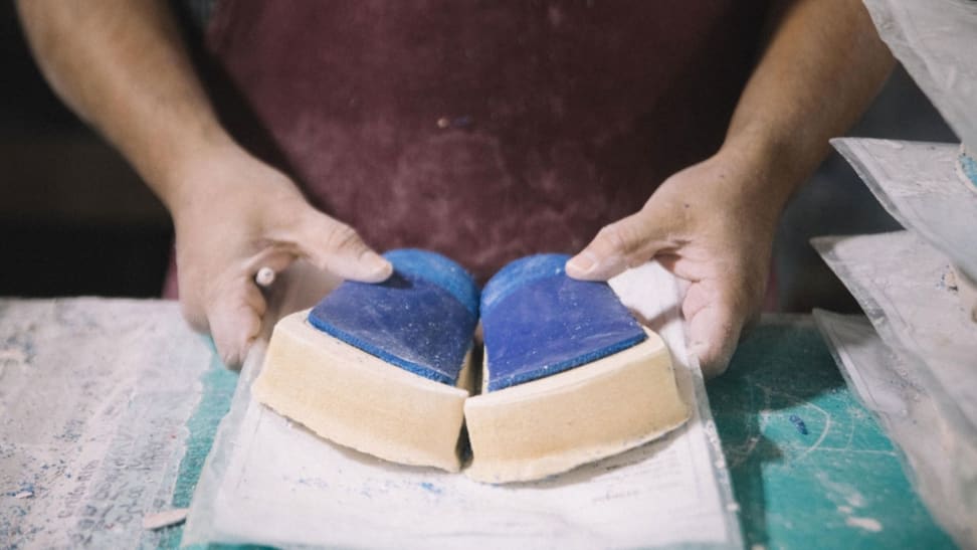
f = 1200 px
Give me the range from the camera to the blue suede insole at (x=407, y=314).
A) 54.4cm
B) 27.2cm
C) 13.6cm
A) 54.4cm
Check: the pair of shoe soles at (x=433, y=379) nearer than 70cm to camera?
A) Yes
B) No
A) Yes
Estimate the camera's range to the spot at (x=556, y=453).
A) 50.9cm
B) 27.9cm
A) 50.9cm
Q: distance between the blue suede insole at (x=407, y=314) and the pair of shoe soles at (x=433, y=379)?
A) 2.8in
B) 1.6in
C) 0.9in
B) 1.6in
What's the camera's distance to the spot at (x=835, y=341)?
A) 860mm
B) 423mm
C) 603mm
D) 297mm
C) 603mm
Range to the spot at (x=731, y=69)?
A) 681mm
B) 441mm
A) 681mm
